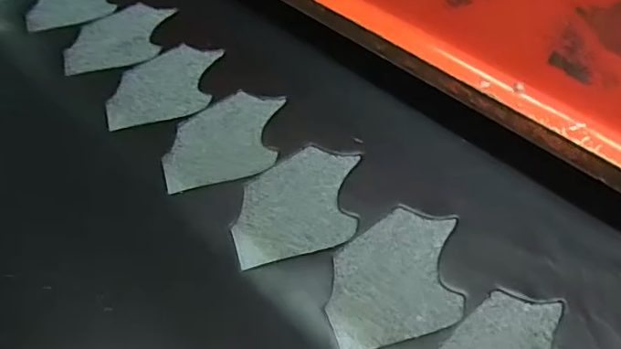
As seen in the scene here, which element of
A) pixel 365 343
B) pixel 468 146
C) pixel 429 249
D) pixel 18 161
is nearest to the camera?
pixel 365 343

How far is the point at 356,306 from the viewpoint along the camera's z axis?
15.96 inches

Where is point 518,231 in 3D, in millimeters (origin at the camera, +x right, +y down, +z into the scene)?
(174, 48, 442)

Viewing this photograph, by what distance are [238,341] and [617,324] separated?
0.281m

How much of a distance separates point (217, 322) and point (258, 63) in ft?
0.927

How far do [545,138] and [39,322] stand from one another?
470 mm

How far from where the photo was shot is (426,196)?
0.467 m

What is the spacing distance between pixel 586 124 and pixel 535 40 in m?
0.078

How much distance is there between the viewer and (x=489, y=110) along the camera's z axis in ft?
1.497

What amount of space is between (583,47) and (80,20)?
530mm

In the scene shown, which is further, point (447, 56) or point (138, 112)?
point (138, 112)

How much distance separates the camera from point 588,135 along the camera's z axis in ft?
1.359

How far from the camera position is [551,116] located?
16.85 inches

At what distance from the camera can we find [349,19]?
513mm

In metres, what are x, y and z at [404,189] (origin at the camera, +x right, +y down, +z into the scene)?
(0.083, 0.013, 0.469)

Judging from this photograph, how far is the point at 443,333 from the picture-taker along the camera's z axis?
392 millimetres

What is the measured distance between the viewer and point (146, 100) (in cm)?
53.6

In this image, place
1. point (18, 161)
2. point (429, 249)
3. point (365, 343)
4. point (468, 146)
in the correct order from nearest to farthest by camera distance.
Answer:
1. point (365, 343)
2. point (429, 249)
3. point (468, 146)
4. point (18, 161)

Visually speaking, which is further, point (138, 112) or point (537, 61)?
point (138, 112)

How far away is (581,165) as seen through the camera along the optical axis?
0.421m

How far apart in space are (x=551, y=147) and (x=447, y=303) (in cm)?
15.5

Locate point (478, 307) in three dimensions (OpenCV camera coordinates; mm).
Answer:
(129, 102, 404)

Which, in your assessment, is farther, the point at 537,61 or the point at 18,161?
the point at 18,161
